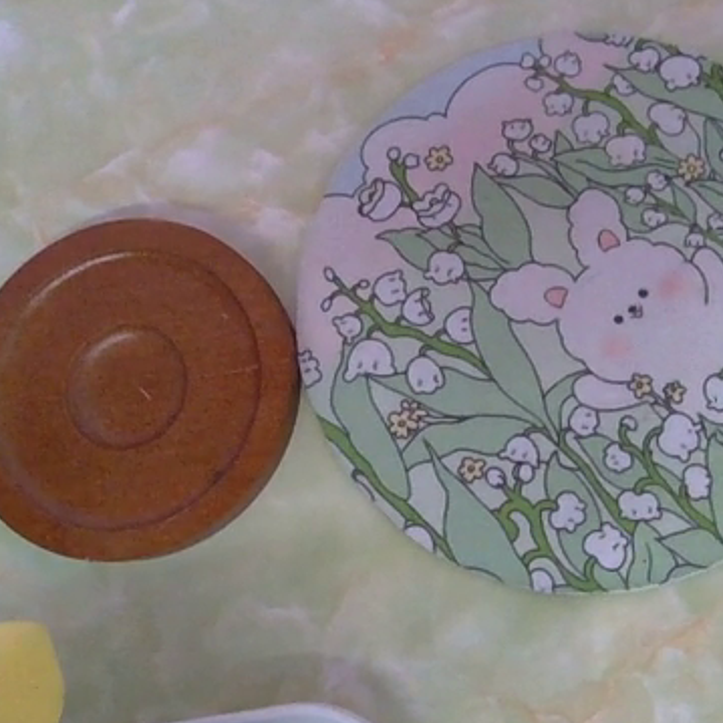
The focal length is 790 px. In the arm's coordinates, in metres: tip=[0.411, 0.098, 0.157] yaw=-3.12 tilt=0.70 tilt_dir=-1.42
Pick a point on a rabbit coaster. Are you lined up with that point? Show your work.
Rabbit coaster: at (587, 313)
Going straight down, the gripper lands at: (499, 591)
Gap right in the picture ≈ 0.031 m
Gap up in the picture ≈ 0.082 m
Picture right, in the arm's axes = (cos(yaw), sin(yaw)) = (cos(-3.12), sin(-3.12)) = (-1.000, -0.022)
Picture up, in the arm's axes = (-sin(yaw), cos(yaw)) = (0.022, -1.000)
Move = gap right × picture right + gap up × picture up = 0.031 × (-1.000, -0.022) + 0.082 × (0.022, -1.000) = (-0.029, -0.083) m
Target = tip + move = (0.411, 0.098) + (-0.029, -0.083) = (0.382, 0.015) m
Length of the move = √((-0.029)² + (-0.083)²) = 0.088 m
Lined up (within 0.02 m)? 0.088 ≥ 0.02, so no
